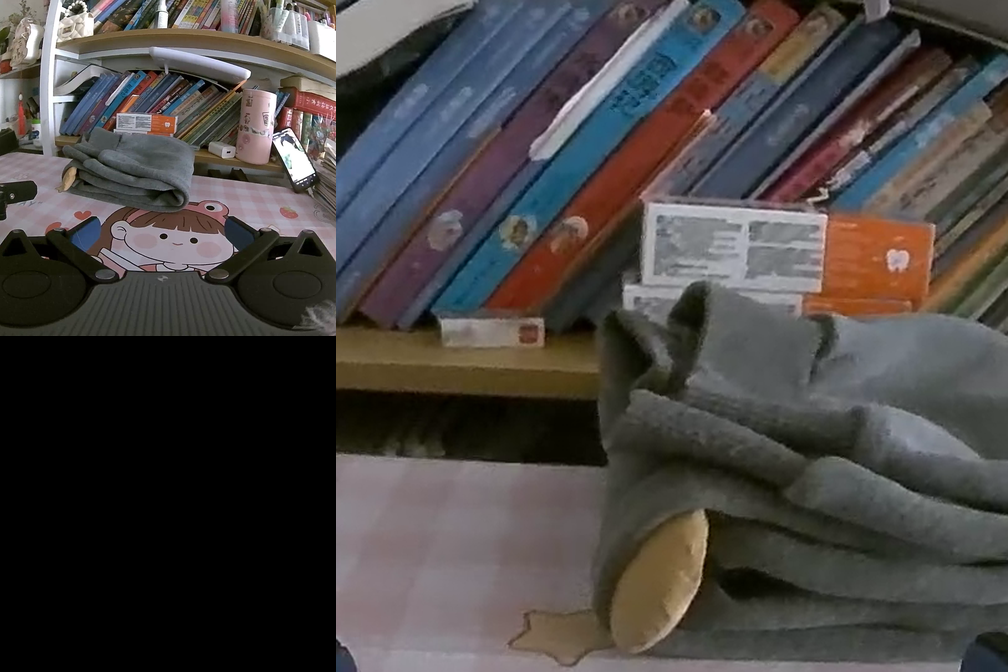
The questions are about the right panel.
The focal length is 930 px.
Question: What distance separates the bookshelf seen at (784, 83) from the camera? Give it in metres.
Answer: The depth is 0.481 metres.

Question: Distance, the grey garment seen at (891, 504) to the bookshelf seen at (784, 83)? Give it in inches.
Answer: ~11.6 inches

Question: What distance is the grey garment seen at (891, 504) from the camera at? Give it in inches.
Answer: Approximately 9.9 inches.

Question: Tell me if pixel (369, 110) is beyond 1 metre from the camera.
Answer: nope

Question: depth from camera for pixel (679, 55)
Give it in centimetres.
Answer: Somewhere near 47.3 centimetres.

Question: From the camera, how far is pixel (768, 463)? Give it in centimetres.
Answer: Pixel (768, 463) sits about 25.4 centimetres away.

